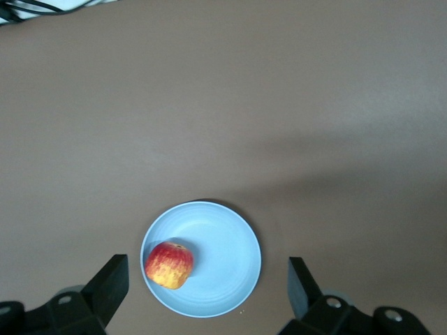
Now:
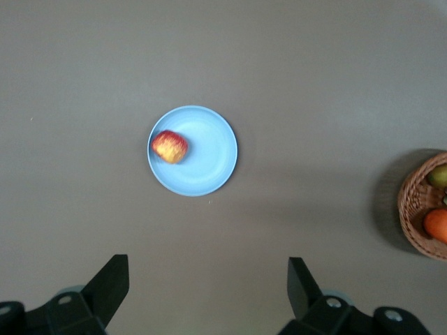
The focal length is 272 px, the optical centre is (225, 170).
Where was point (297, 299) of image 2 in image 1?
on the gripper
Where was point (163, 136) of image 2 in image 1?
[157, 259]
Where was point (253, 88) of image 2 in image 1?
[255, 154]
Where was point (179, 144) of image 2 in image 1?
[181, 263]
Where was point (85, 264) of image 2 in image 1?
out of view
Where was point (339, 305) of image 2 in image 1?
on the gripper
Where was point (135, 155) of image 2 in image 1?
[131, 280]
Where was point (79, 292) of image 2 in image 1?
on the gripper
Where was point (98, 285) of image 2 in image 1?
on the gripper
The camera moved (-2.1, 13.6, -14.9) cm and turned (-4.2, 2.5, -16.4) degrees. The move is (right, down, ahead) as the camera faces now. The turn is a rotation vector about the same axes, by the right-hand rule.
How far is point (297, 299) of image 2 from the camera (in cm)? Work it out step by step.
In image 1: it moves with the camera, so can't triangulate
Depth ≈ 13.0 cm
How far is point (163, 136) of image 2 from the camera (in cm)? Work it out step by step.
In image 1: (157, 259)
Lens distortion: small
Without the rotation = (157, 259) rotated by (4.2, -2.5, 16.4) degrees = (126, 215)
Disparity in y = 215 − 136 = 79 px
Pixels from centre = 215 − 170 = 45 px
Depth = (focal length × move down − pixels from centre × move ahead) / disparity = (272 × 13.6 − 45 × (-14.9)) / 79 = (3699.2 − (-670.5)) / 79 = 4369.7 / 79 = 55.3 cm
